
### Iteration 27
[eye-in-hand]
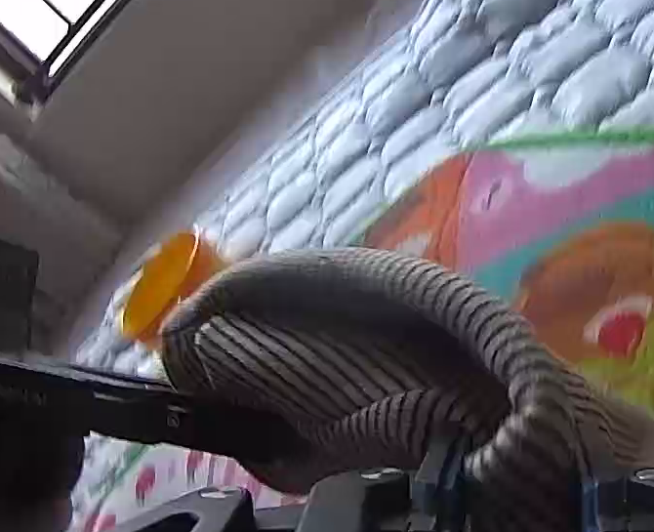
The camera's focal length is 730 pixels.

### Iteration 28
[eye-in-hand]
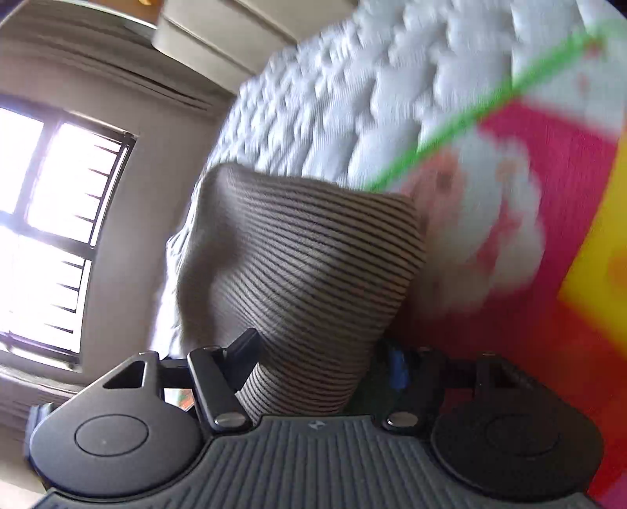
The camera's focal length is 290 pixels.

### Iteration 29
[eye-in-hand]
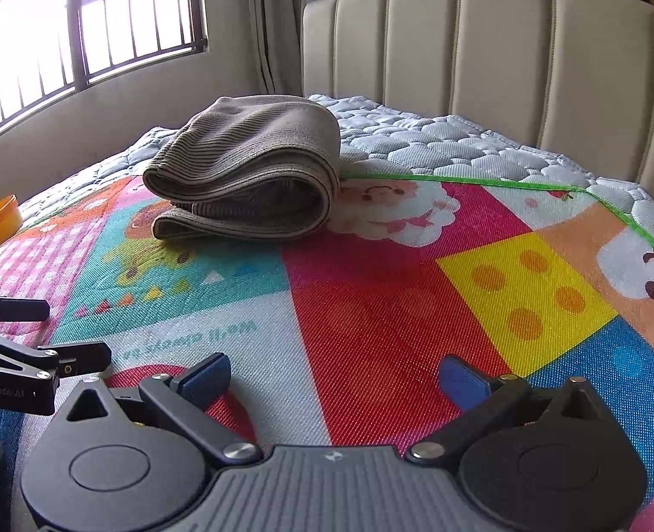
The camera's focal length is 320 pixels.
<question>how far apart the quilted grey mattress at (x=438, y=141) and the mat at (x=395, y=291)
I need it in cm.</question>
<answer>32.6 centimeters.</answer>
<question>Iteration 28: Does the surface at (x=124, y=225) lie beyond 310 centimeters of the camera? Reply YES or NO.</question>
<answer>NO.</answer>
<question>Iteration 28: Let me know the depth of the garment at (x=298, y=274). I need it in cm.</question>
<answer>12.2 centimeters.</answer>
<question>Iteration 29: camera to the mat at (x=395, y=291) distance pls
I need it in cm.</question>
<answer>18.5 centimeters.</answer>
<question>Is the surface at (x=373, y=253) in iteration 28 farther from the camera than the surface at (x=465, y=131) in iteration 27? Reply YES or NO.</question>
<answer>NO.</answer>
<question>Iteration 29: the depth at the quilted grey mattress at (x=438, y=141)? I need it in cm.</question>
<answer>41.7 centimeters.</answer>
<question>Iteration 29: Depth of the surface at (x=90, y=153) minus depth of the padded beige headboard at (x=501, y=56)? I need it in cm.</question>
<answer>78.1 centimeters.</answer>
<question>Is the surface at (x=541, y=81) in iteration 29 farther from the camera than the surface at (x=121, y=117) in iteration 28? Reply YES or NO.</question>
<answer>NO.</answer>
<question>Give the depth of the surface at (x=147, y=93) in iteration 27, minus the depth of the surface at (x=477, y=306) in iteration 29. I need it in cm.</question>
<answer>154.0 centimeters.</answer>
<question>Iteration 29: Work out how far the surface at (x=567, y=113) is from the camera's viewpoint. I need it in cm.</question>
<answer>34.2 centimeters.</answer>
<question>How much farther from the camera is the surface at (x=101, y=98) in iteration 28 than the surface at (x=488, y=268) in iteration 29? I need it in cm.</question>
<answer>83.7 centimeters.</answer>
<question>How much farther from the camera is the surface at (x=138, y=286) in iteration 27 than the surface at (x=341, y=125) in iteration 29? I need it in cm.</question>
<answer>22.5 centimeters.</answer>
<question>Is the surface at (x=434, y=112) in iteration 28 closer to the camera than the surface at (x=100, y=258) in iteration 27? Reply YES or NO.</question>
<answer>YES.</answer>
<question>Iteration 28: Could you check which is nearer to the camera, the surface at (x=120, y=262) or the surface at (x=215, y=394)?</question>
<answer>The surface at (x=215, y=394).</answer>
